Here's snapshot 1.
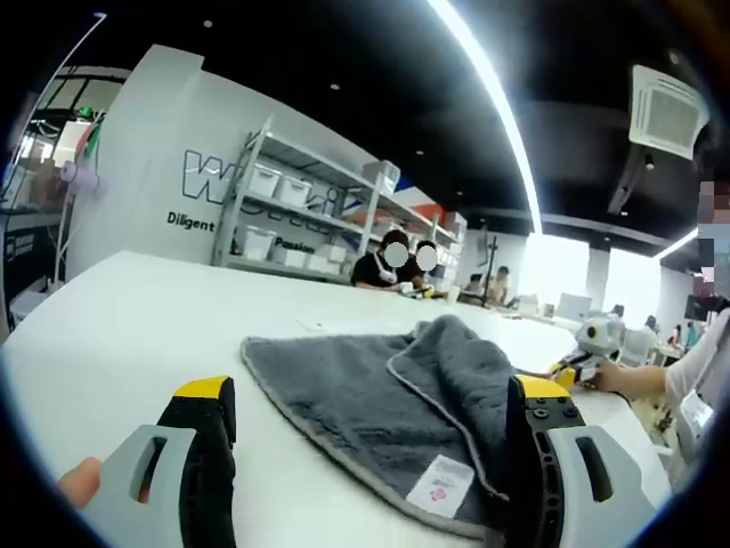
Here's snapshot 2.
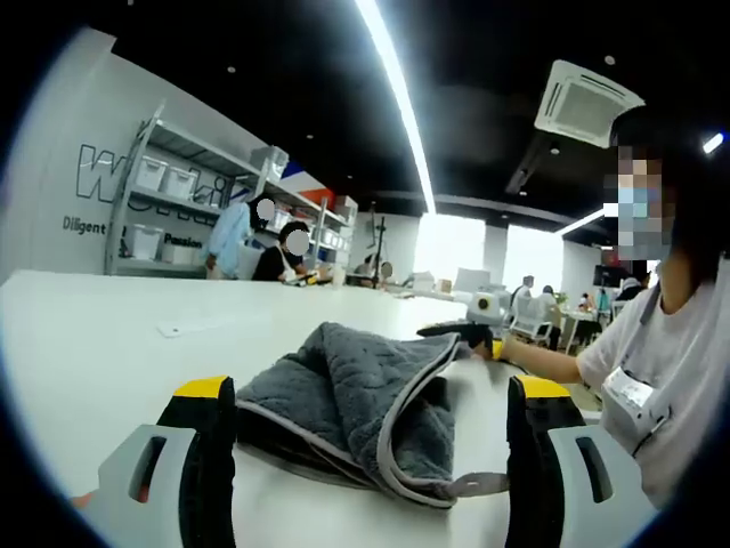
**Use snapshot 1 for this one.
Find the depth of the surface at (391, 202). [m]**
3.23 meters

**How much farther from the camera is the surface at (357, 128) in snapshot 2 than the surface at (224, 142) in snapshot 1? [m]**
1.07 meters

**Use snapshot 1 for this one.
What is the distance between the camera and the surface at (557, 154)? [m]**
2.32 meters

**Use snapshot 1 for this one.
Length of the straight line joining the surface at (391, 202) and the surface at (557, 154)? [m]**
2.60 meters

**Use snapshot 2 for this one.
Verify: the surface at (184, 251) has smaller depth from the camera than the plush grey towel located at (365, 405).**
No

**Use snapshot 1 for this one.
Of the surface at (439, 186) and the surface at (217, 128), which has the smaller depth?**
The surface at (217, 128)

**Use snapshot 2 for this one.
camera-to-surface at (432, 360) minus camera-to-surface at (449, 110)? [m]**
-2.11 meters

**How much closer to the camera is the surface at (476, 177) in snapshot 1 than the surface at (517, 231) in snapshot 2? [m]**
1.65 meters

